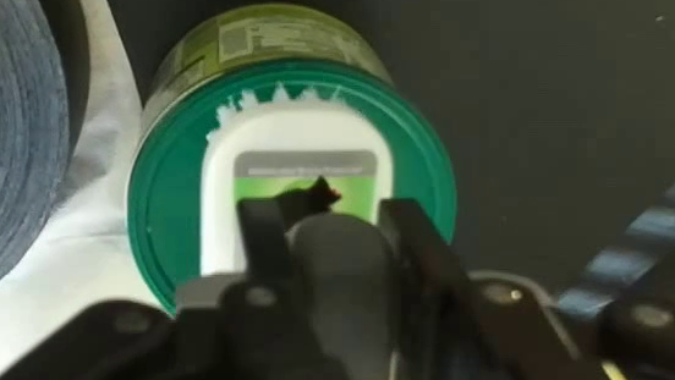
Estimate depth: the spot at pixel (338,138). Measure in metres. Estimated at 0.206 metres.
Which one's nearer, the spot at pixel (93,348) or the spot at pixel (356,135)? The spot at pixel (93,348) is nearer.
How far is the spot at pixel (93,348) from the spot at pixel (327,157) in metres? Straight line: 0.103 metres.
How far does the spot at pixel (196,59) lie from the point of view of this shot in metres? Its depth is about 0.249 metres.
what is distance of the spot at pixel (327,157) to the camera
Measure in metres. It's roughly 0.206 metres from the lens.
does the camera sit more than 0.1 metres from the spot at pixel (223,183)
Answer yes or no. Yes
